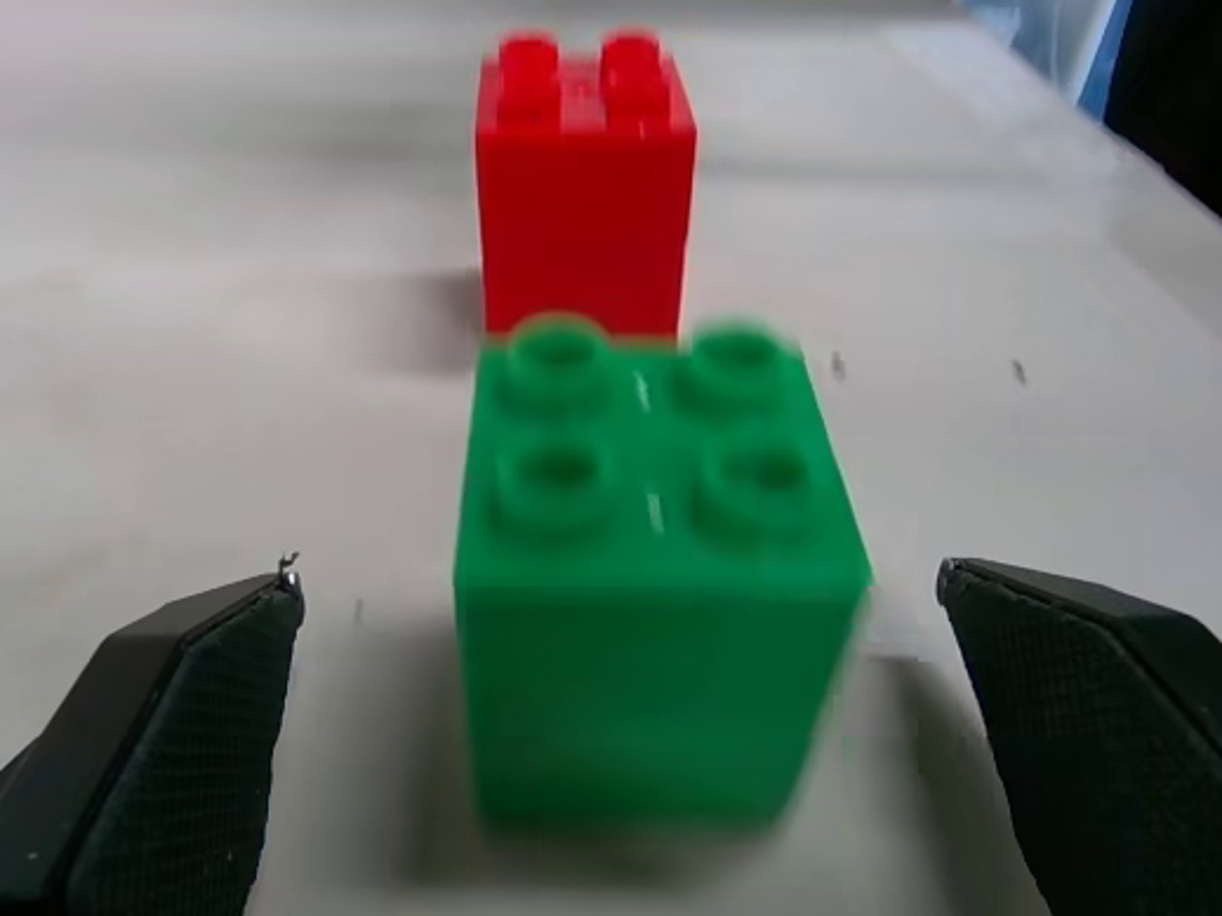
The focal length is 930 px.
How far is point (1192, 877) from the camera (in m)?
0.06
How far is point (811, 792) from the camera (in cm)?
9.5
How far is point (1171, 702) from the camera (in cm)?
6.5
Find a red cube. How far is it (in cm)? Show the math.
Position in the image: (585, 184)
Opposite edges: (479, 187), (693, 187)
Size in pixels = 693 - 479 = 214 px
Actual size: about 3.0 cm
Depth = focal length * actual size / size in pixels = 930 * 3.0 / 214 = 13.0 cm
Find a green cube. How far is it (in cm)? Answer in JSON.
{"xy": [655, 603], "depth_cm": 7.1}
